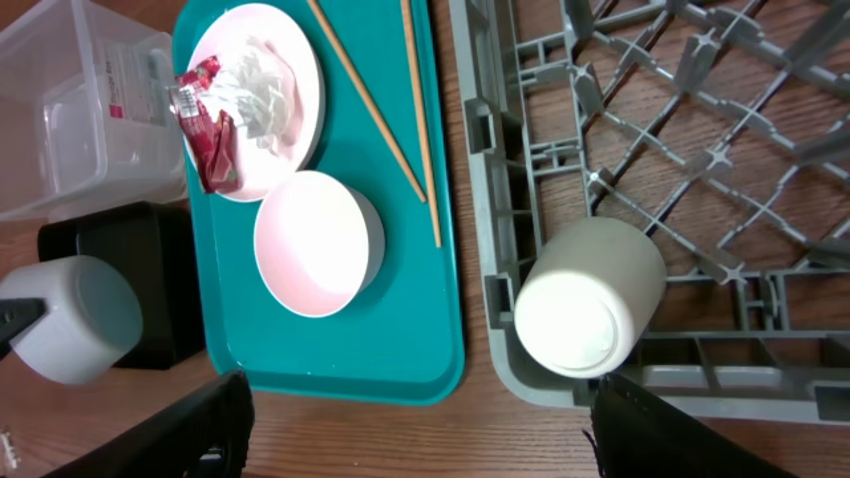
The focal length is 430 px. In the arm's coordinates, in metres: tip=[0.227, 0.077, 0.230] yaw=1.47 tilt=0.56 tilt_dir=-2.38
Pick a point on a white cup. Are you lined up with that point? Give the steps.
White cup: at (591, 292)
Spot straight below the gripper: (533, 293)
Offset right in the picture: about 0.027 m
Offset up in the picture: about 0.003 m
Picture right, in the arm's axes = (cos(yaw), sin(yaw)) = (cos(1.47), sin(1.47)) = (0.101, 0.995)
Picture up, in the arm's axes = (-sin(yaw), cos(yaw)) = (-0.995, 0.101)
Move = offset right * picture right + offset up * picture up = 0.027 * (0.101, 0.995) + 0.003 * (-0.995, 0.101) = (0.000, 0.027) m
Target = tip + move = (0.227, 0.077) + (0.000, 0.027) = (0.227, 0.104) m
Distance to move = sqrt(0.000^2 + 0.027^2) = 0.027 m
Lined up (within 0.02 m)? 0.027 >= 0.02, so no
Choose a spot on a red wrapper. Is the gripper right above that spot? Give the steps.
Red wrapper: at (210, 134)
Spot straight below the gripper: (533, 293)
Offset right in the picture: about -0.338 m
Offset up in the picture: about 0.111 m
Picture right, in the arm's axes = (cos(yaw), sin(yaw)) = (cos(1.47), sin(1.47)) = (0.101, 0.995)
Picture up, in the arm's axes = (-sin(yaw), cos(yaw)) = (-0.995, 0.101)
Move = offset right * picture right + offset up * picture up = -0.338 * (0.101, 0.995) + 0.111 * (-0.995, 0.101) = (-0.145, -0.325) m
Target = tip + move = (0.227, 0.077) + (-0.145, -0.325) = (0.082, -0.248) m
Distance to move = sqrt((-0.145)^2 + (-0.325)^2) = 0.356 m
Lined up (within 0.02 m)? 0.356 >= 0.02, so no
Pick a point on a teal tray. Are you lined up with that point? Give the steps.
Teal tray: at (376, 353)
Spot straight below the gripper: (533, 293)
Offset right in the picture: about -0.159 m
Offset up in the picture: about -0.091 m
Picture right, in the arm's axes = (cos(yaw), sin(yaw)) = (cos(1.47), sin(1.47)) = (0.101, 0.995)
Picture up, in the arm's axes = (-sin(yaw), cos(yaw)) = (-0.995, 0.101)
Move = offset right * picture right + offset up * picture up = -0.159 * (0.101, 0.995) + (-0.091) * (-0.995, 0.101) = (0.074, -0.167) m
Target = tip + move = (0.227, 0.077) + (0.074, -0.167) = (0.301, -0.090) m
Distance to move = sqrt(0.074^2 + (-0.167)^2) = 0.183 m
Lined up (within 0.02 m)? 0.183 >= 0.02, so no
